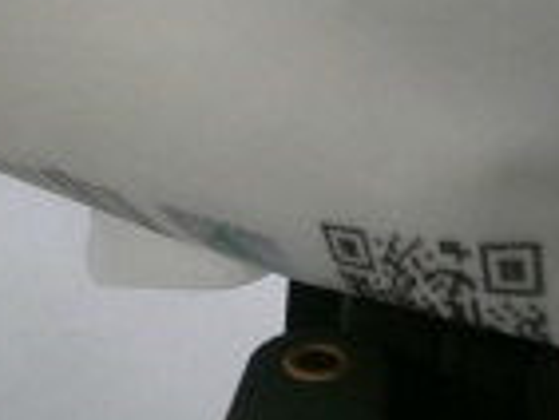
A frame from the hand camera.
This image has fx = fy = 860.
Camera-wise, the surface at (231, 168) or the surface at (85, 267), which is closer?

The surface at (231, 168), I think.

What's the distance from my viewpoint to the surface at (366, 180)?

Its depth is about 8.5 cm.

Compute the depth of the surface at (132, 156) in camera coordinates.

It's about 10.1 cm away.

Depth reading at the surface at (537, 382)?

The surface at (537, 382) sits about 7.2 cm away.

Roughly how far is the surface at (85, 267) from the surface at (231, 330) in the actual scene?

Approximately 6.8 cm.

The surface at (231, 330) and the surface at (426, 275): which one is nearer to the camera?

The surface at (426, 275) is in front.

